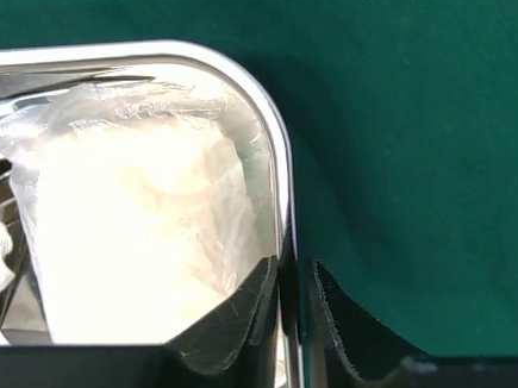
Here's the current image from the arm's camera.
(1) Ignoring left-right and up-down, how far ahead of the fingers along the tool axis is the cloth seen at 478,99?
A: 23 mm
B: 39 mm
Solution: B
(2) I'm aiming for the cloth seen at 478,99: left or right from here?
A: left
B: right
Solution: B
